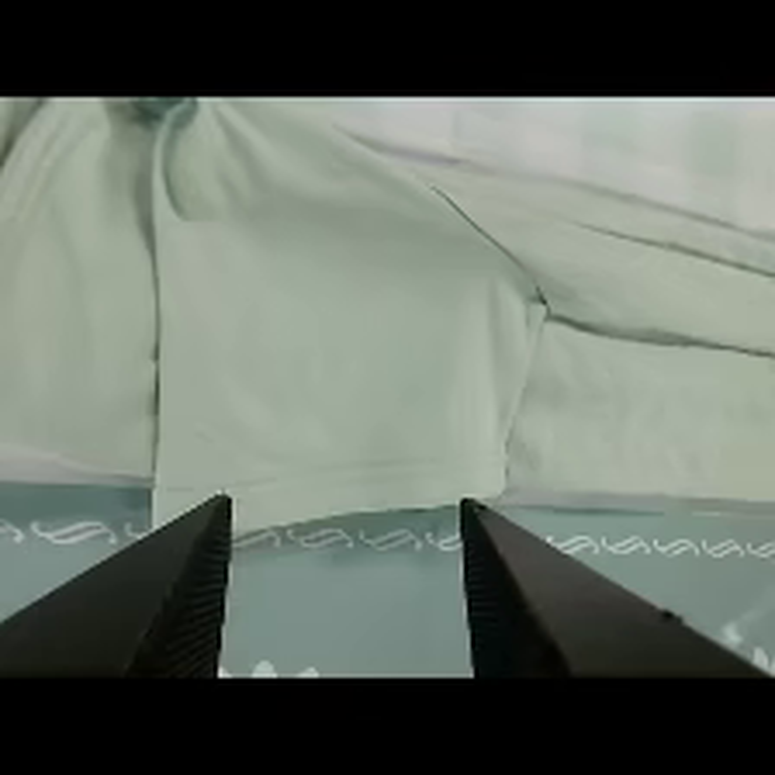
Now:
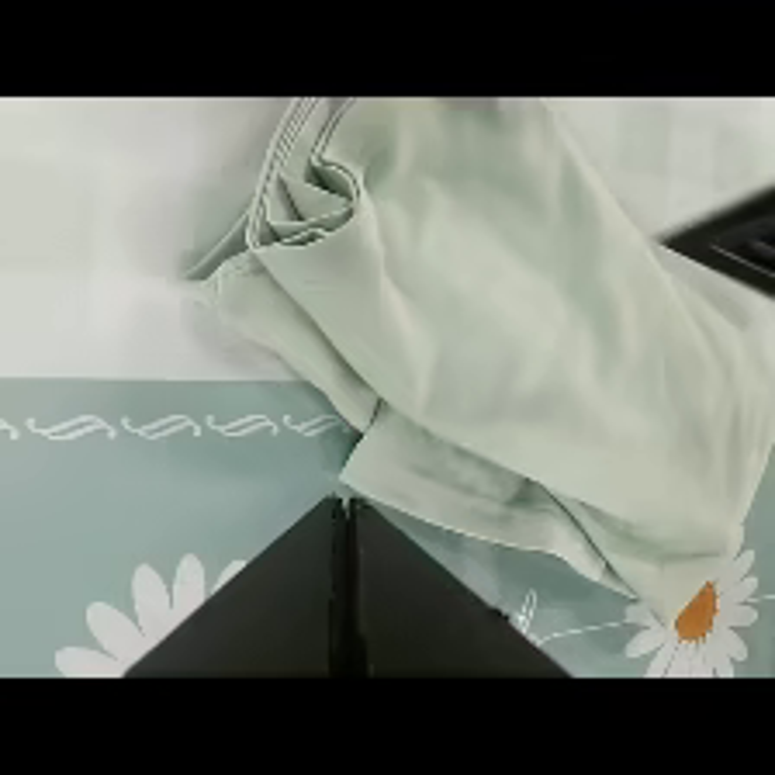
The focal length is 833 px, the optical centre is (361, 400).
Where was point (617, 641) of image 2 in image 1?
out of view
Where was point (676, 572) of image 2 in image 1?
out of view
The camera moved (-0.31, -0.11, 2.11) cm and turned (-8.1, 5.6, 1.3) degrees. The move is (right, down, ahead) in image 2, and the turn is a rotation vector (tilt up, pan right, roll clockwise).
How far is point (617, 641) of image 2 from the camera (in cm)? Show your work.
In image 1: out of view, so can't triangulate
Depth by eye ~ 46.0 cm
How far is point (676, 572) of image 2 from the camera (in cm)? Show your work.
In image 1: out of view, so can't triangulate
Depth by eye ~ 48.1 cm
